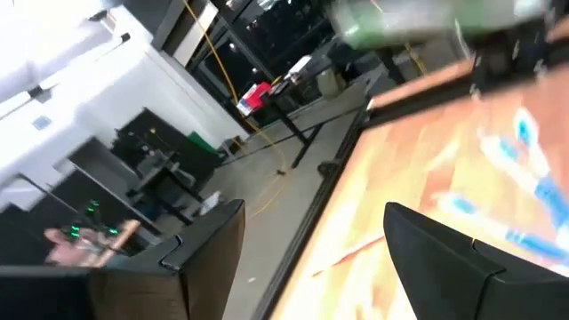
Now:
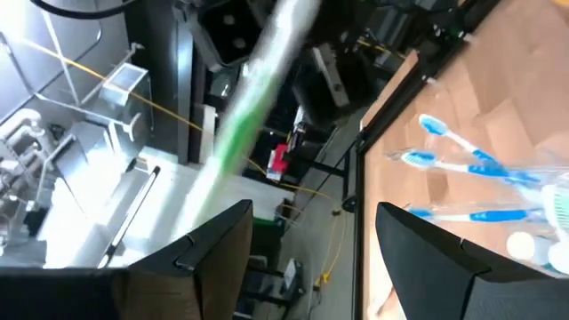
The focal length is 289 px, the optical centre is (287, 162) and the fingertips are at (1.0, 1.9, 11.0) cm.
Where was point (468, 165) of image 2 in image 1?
[538, 182]
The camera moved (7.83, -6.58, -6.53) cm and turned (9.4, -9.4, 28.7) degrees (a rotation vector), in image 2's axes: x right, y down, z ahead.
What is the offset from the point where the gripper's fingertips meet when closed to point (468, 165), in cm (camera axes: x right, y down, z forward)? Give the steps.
Same point in image 1: (538, 182)
Lens distortion: small
Corrected for the turn = (538, 182) rotated by (-9.4, 9.4, -28.7) degrees = (616, 78)
Shift in x = 616 - 468 = 148 px
Pixels from centre = 616 - 287 = 329 px
Depth = (focal length * move right - pixels from centre * move ahead) / shift = (289 * 7.83 - 329 * (-6.53)) / 148 = (2262.87 - (-2148.37)) / 148 = 4411.24 / 148 = 29.8 cm
Right of the camera ≈ 19.0 cm
Down from the camera ≈ 0.3 cm
Offset = (right, down, depth) - fingertips = (19.0, 0.3, 29.8) - (1.0, 1.9, 11.0) = (18.0, -1.6, 18.8) cm
Is that point where the fingertips would close? no
